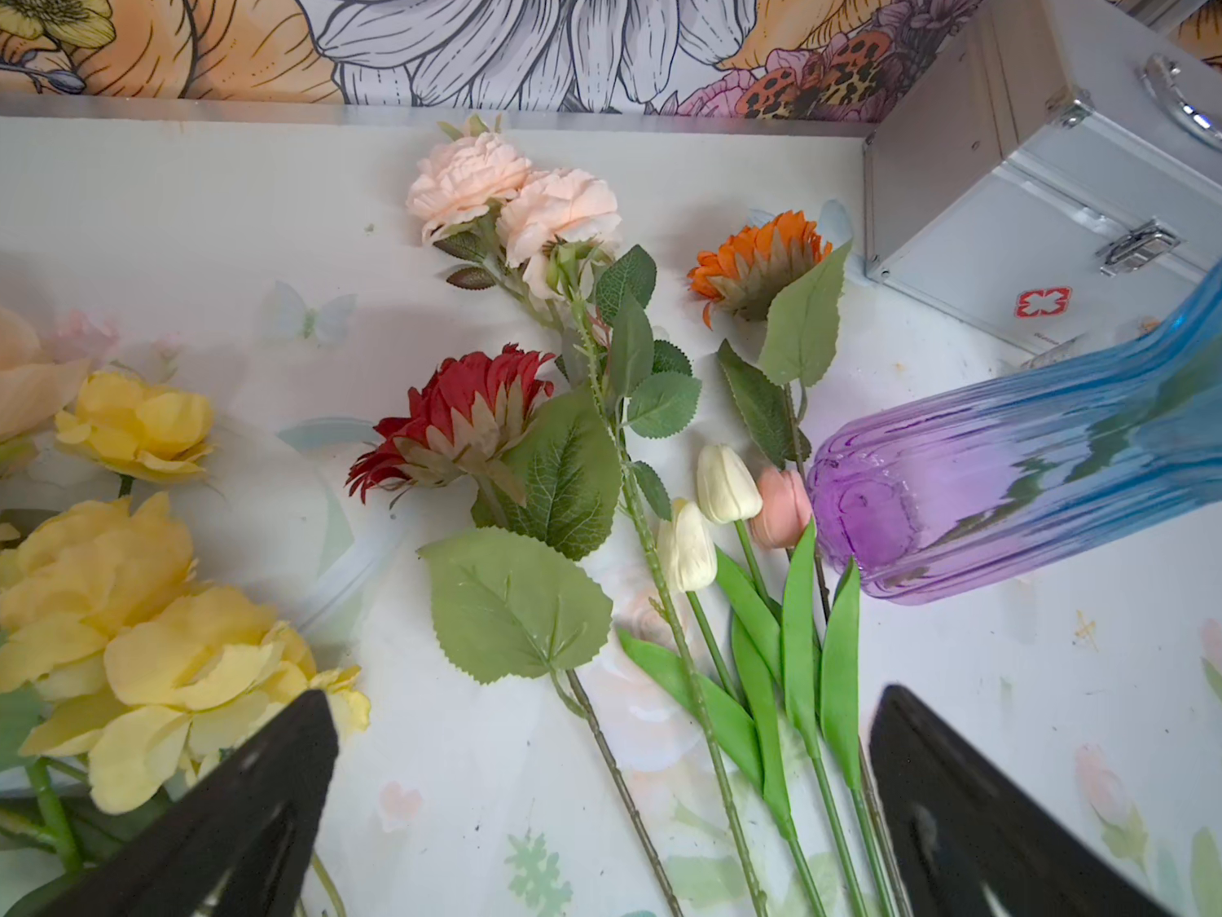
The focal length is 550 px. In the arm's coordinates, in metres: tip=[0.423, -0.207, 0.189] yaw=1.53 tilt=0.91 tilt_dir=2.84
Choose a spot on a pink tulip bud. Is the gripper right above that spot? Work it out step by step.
Pink tulip bud: at (781, 521)
Spot straight below the gripper: (489, 686)
Gap right in the image ≈ 0.150 m
Gap up in the image ≈ 0.075 m
Image right, in the arm's axes = (cos(yaw), sin(yaw)) = (cos(1.53), sin(1.53)) = (0.041, 0.999)
Image up, in the arm's axes = (-sin(yaw), cos(yaw)) = (-0.999, 0.041)
Move = gap right × image right + gap up × image up = 0.150 × (0.041, 0.999) + 0.075 × (-0.999, 0.041) = (-0.069, 0.153) m
Goal = tip + move = (0.423, -0.207) + (-0.069, 0.153) = (0.354, -0.054) m
Distance to move = √((-0.069)² + 0.153²) = 0.168 m
Lined up (within 0.02 m)? 0.168 ≥ 0.02, so no
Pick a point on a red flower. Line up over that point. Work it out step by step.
Red flower: at (472, 412)
Spot straight below the gripper: (489, 686)
Gap right in the image ≈ -0.022 m
Gap up in the image ≈ 0.100 m
Image right, in the arm's axes = (cos(yaw), sin(yaw)) = (cos(1.53), sin(1.53)) = (0.041, 0.999)
Image up, in the arm's axes = (-sin(yaw), cos(yaw)) = (-0.999, 0.041)
Move = gap right × image right + gap up × image up = -0.022 × (0.041, 0.999) + 0.100 × (-0.999, 0.041) = (-0.101, -0.018) m
Goal = tip + move = (0.423, -0.207) + (-0.101, -0.018) = (0.322, -0.225) m
Distance to move = √((-0.101)² + (-0.018)²) = 0.103 m
Lined up to begin with (within 0.02 m)? 0.103 ≥ 0.02, so no
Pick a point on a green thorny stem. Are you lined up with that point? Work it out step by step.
Green thorny stem: at (580, 310)
Spot straight below the gripper: (489, 686)
Gap right in the image ≈ 0.030 m
Gap up in the image ≈ 0.172 m
Image right, in the arm's axes = (cos(yaw), sin(yaw)) = (cos(1.53), sin(1.53)) = (0.041, 0.999)
Image up, in the arm's axes = (-sin(yaw), cos(yaw)) = (-0.999, 0.041)
Move = gap right × image right + gap up × image up = 0.030 × (0.041, 0.999) + 0.172 × (-0.999, 0.041) = (-0.171, 0.037) m
Goal = tip + move = (0.423, -0.207) + (-0.171, 0.037) = (0.252, -0.170) m
Distance to move = √((-0.171)² + 0.037²) = 0.175 m
Lined up (within 0.02 m)? 0.175 ≥ 0.02, so no
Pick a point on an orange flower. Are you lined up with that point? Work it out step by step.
Orange flower: at (737, 276)
Spot straight below the gripper: (489, 686)
Gap right in the image ≈ 0.128 m
Gap up in the image ≈ 0.212 m
Image right, in the arm's axes = (cos(yaw), sin(yaw)) = (cos(1.53), sin(1.53)) = (0.041, 0.999)
Image up, in the arm's axes = (-sin(yaw), cos(yaw)) = (-0.999, 0.041)
Move = gap right × image right + gap up × image up = 0.128 × (0.041, 0.999) + 0.212 × (-0.999, 0.041) = (-0.207, 0.137) m
Goal = tip + move = (0.423, -0.207) + (-0.207, 0.137) = (0.216, -0.070) m
Distance to move = √((-0.207)² + 0.137²) = 0.248 m
Lined up (within 0.02 m)? 0.248 ≥ 0.02, so no
